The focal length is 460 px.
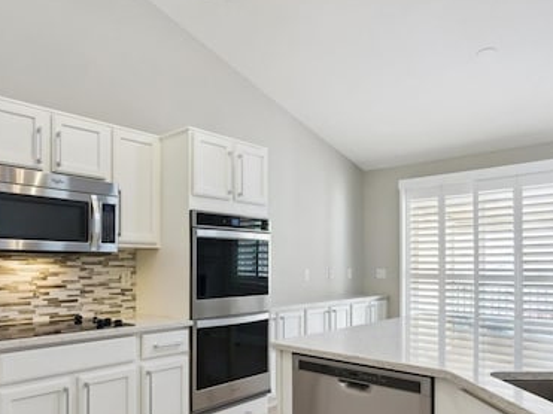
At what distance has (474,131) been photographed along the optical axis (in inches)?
191

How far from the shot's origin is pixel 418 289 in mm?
5407

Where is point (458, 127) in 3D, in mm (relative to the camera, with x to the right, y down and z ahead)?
(1733, -749, 4800)

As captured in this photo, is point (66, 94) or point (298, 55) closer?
point (66, 94)

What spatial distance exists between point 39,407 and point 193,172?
1.63 metres

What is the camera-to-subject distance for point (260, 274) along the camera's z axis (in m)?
3.33

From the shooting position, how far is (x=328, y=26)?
3614 millimetres

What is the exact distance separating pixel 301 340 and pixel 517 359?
82 centimetres

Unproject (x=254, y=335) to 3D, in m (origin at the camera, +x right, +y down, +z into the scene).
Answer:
(-0.17, 0.93, 3.25)

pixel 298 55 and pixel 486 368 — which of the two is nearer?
pixel 486 368

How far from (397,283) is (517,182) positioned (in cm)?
163

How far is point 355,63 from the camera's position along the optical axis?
3987 millimetres

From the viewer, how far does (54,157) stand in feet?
8.39

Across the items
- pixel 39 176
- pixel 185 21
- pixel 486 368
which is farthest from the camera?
pixel 185 21

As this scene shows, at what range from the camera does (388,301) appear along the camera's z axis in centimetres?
557

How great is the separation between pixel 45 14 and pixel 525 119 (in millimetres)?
4050

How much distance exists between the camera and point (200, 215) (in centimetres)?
299

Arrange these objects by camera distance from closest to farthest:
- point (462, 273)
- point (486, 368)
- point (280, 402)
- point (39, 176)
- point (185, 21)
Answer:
point (486, 368)
point (280, 402)
point (39, 176)
point (185, 21)
point (462, 273)

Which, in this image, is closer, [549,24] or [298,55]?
[549,24]

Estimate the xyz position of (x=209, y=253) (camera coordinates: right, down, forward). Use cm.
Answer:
(-45, 31, 301)

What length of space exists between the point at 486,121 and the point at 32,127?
393cm

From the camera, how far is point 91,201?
8.61 feet

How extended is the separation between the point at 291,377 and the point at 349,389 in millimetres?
292
